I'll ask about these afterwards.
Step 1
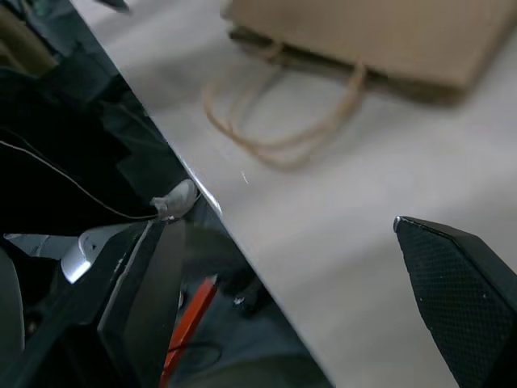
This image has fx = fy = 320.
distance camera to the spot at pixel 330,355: 14cm.
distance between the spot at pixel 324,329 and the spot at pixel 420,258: 7cm.
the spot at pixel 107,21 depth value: 42cm.
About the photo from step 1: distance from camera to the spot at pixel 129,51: 36cm.
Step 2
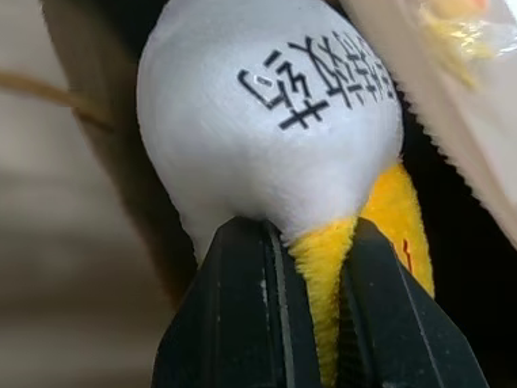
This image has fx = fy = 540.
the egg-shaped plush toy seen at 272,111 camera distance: 8cm.
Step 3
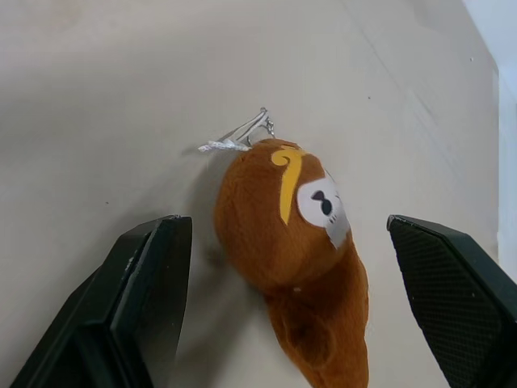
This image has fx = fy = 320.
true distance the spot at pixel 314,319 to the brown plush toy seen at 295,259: 2cm.
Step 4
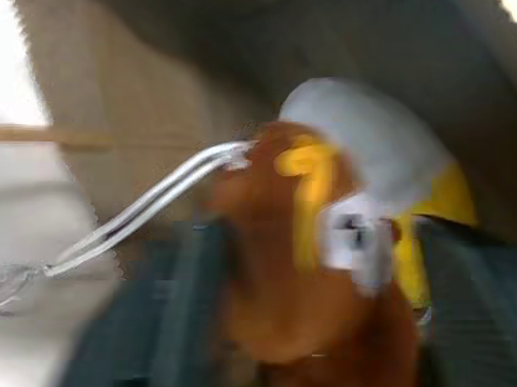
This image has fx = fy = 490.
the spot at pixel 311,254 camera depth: 10cm.
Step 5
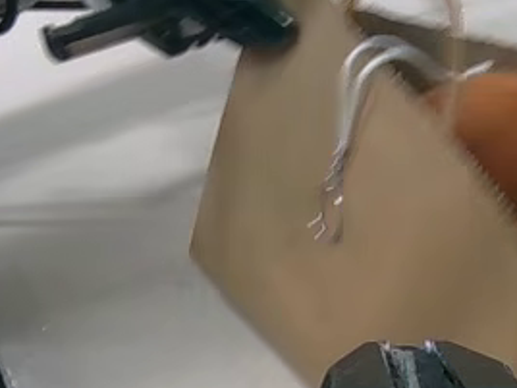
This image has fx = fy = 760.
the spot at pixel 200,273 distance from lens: 35cm.
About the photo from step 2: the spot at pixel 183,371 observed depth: 6cm.
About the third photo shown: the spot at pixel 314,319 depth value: 10cm.
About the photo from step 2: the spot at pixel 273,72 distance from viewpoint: 8cm.
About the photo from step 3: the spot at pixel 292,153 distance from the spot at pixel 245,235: 3cm.
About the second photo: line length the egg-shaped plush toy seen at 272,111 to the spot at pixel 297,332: 3cm.
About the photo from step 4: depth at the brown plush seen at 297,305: 10cm.
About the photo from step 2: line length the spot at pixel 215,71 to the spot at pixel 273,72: 1cm.
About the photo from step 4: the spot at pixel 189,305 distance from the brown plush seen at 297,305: 4cm.
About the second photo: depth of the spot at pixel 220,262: 7cm.
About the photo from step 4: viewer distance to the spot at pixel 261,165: 10cm.
